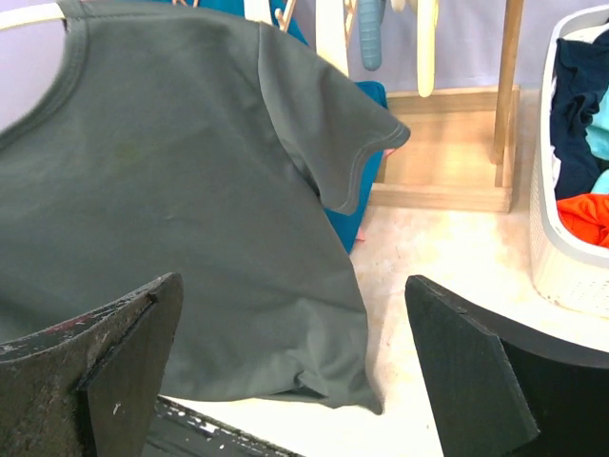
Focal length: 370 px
50 centimetres — is the spot at pixel (x=320, y=37) closer than that to the camera?
Yes
For the spot at pixel (x=421, y=222) and the spot at pixel (x=113, y=98), whose distance to the camera is larger?
spot at pixel (x=421, y=222)
How far does the camera sit from the spot at pixel (x=101, y=441)? Use centimeters. Leave out the unit.
8.8
Seen from the camera, which is farther off, the spot at pixel (x=537, y=321) or the spot at pixel (x=544, y=425)?
spot at pixel (x=537, y=321)
